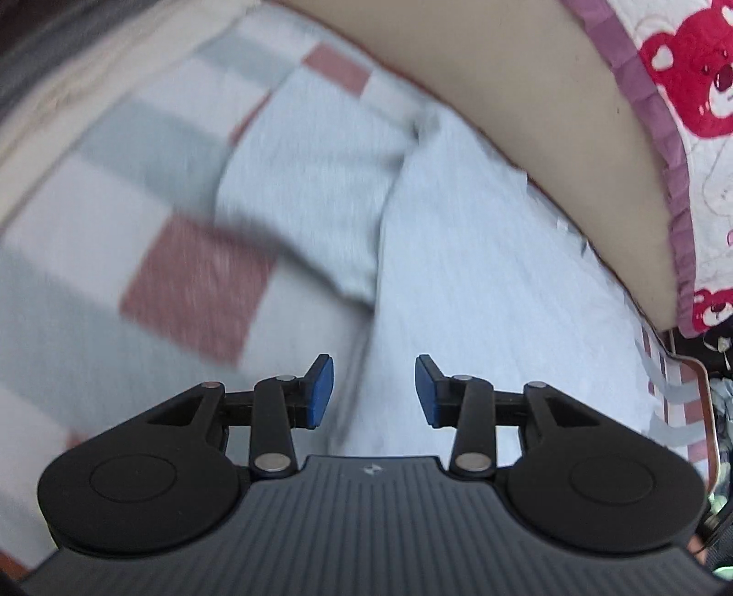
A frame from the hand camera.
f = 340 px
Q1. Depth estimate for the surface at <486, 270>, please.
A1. 12.1 inches

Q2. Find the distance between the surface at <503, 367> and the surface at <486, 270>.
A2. 3.6 inches

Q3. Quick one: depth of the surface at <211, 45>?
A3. 9.1 inches

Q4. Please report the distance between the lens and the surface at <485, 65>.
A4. 13.4 inches

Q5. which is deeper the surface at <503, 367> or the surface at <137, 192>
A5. the surface at <503, 367>

